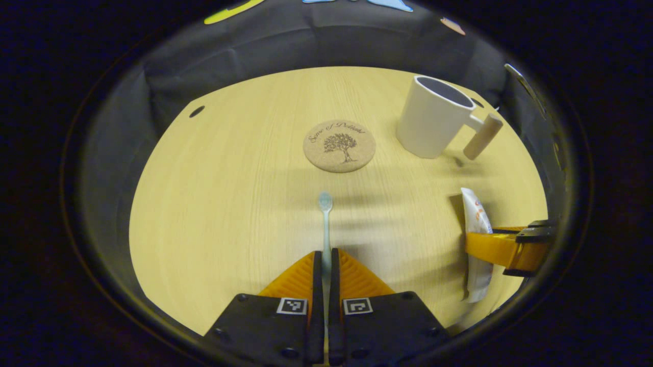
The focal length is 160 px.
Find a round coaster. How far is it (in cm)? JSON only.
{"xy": [338, 141], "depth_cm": 20.3}
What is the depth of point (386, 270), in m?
0.141
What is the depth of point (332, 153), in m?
0.196
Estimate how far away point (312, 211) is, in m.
0.172
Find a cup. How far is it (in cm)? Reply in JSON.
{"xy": [438, 107], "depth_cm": 12.0}
